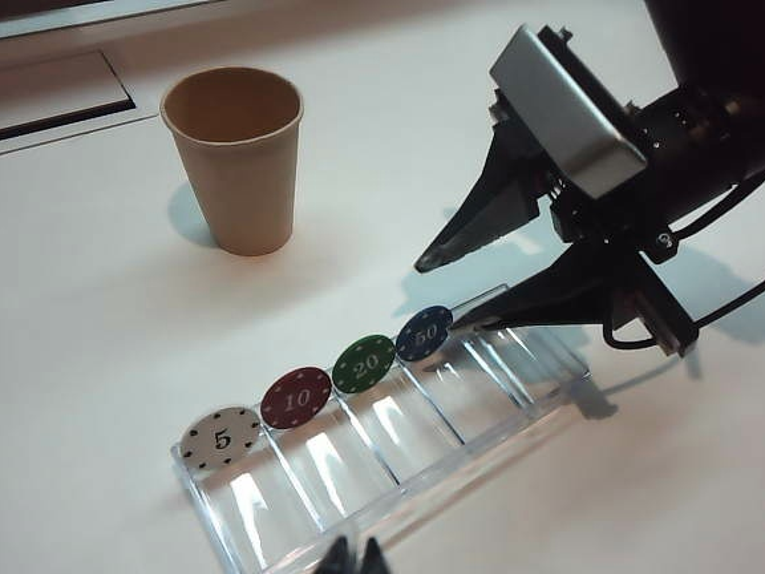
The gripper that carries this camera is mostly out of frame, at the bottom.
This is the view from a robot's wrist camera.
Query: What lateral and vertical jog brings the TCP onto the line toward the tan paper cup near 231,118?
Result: left by 0.103 meters; up by 0.009 meters
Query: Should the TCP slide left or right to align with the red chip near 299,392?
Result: left
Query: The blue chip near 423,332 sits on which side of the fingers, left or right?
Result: right
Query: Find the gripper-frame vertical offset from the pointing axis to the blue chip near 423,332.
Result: down by 0.087 meters
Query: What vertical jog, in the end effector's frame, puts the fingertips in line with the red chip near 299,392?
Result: down by 0.097 meters
